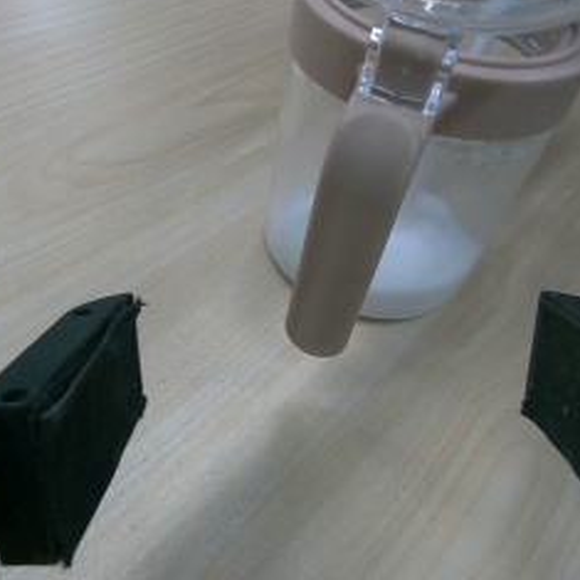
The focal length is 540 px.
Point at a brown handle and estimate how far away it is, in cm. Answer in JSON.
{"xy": [383, 132], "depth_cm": 10.1}
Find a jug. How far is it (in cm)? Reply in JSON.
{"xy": [440, 72], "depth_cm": 10.0}
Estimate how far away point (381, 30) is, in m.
0.099
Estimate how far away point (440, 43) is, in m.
0.097
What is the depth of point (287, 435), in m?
0.153
